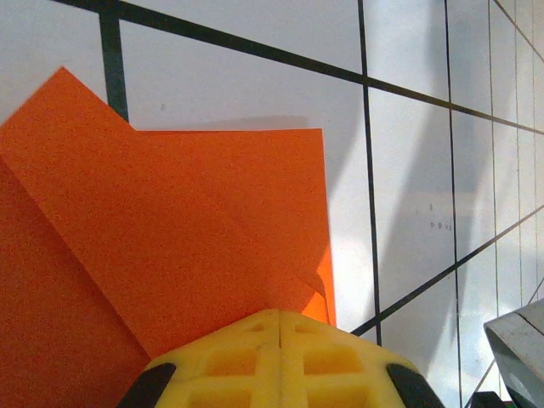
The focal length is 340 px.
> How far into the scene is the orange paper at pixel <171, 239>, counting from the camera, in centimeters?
Approximately 7.2 centimeters.
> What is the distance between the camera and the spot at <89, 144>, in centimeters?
Approximately 6.3 centimeters.
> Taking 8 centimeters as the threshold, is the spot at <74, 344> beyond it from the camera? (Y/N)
N.
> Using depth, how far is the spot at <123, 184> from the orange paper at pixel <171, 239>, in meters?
Approximately 0.015 meters.
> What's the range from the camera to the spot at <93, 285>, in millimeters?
Approximately 63 millimeters.
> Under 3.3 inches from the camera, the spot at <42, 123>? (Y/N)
Y.
